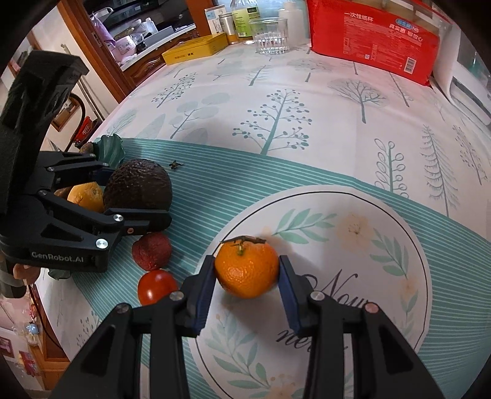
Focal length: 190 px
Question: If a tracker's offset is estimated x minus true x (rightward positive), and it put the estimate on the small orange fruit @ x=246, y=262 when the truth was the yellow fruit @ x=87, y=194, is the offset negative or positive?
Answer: Positive

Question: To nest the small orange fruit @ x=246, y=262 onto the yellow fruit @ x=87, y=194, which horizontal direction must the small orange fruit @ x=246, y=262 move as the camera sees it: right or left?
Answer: Left

